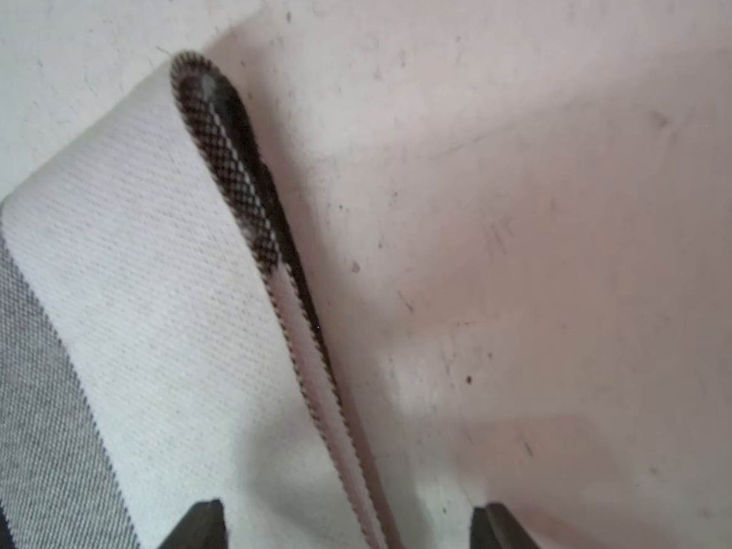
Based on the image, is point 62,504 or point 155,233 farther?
point 62,504

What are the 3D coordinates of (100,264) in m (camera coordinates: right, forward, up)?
(-0.069, 0.107, 0.002)

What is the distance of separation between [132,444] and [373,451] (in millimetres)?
68

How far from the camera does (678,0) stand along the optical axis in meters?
0.08

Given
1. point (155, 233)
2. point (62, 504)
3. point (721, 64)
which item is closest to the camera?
point (721, 64)

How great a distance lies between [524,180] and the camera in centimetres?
9.2

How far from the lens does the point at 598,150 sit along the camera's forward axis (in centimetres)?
8.7

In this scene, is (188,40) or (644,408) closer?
(644,408)

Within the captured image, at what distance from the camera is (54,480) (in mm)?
132

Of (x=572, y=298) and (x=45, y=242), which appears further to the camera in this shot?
(x=45, y=242)

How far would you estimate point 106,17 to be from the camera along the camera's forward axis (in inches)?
5.08

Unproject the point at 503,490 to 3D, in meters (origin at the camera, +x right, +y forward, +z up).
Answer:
(0.033, 0.101, -0.049)

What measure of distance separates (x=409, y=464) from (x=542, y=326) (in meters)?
0.05

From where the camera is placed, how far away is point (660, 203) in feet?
0.28

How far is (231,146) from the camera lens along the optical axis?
0.319 ft

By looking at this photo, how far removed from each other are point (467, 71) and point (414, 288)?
0.154ft

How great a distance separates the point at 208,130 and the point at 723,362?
0.12 m

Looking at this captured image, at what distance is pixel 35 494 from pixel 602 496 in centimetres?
17.2

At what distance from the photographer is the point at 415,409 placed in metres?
0.11

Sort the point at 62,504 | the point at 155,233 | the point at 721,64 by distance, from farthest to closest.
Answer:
1. the point at 62,504
2. the point at 155,233
3. the point at 721,64

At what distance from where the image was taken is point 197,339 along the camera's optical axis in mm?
103

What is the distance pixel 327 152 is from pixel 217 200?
30mm

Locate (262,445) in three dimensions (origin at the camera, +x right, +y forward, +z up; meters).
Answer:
(-0.026, 0.102, -0.039)
